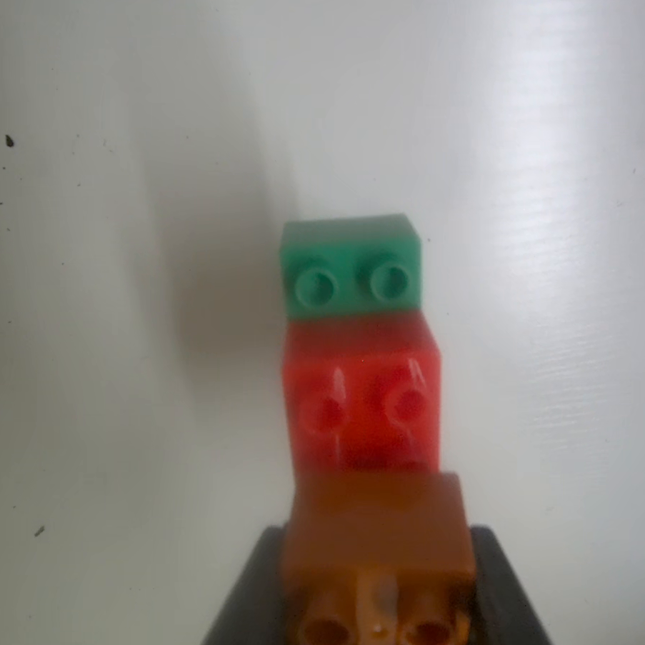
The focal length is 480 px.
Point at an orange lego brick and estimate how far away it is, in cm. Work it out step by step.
Position in the image: (377, 561)
Edge pixels: (285, 590), (472, 590)
Size in the image = 472 - 285 = 187 px
Actual size ~ 3.0 cm
Distance from the camera = focal length * actual size / size in the image = 480 * 3.0 / 187 = 7.7 cm
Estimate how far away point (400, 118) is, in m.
0.183
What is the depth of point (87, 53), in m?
0.162
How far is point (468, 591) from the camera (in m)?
0.077
